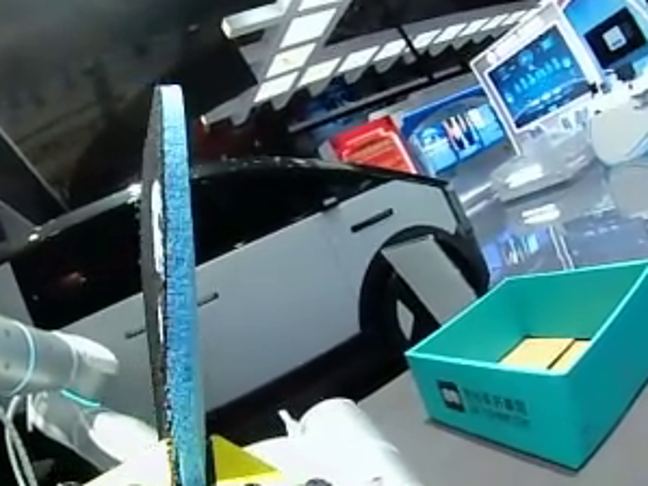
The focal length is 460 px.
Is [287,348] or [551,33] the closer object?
[287,348]

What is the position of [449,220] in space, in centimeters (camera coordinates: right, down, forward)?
(91.0, -16.8, 322.0)

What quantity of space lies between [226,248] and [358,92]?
472.8 cm

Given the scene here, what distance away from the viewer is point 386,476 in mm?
420

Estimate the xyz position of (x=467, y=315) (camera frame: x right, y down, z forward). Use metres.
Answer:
(0.278, 0.130, 0.844)

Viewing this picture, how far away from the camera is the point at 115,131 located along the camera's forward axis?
517.9 centimetres

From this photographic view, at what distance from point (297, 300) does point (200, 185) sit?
0.904 meters

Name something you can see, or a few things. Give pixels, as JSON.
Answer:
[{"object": "insole", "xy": [174, 428]}]

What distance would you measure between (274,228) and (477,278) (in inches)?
60.75

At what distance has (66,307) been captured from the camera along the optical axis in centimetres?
240.3

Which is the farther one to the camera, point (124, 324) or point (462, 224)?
point (462, 224)

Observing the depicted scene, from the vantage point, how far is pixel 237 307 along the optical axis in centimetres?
261.4

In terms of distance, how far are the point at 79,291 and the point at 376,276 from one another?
185.1 centimetres

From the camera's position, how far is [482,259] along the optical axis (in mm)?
3363

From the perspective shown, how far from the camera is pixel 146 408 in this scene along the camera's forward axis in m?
2.298

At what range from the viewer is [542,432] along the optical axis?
508mm

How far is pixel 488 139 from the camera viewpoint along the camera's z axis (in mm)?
6851

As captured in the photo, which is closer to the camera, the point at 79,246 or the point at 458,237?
the point at 79,246
